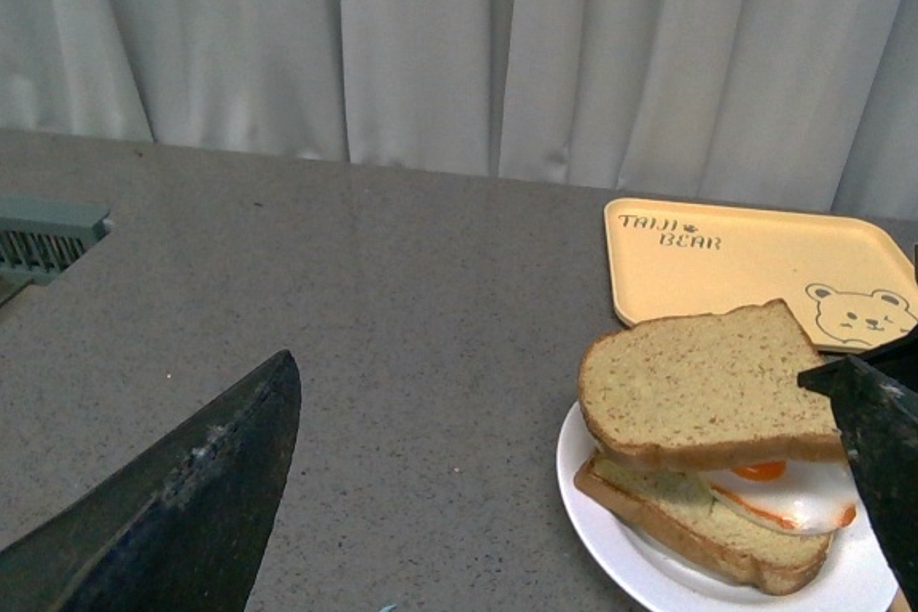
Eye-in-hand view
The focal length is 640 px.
### How far must I push the gripper forward so the fingertips line up with the plate at (686,606)?
That'd be 10.7 centimeters.

### Operator question: is the plate at (686,606) to the gripper's left in this view? True or false?
False.

### Using the camera on the wrist, should the hand be nudged up or down to point right at the plate at (686,606)?
Head down to aim at the plate at (686,606).

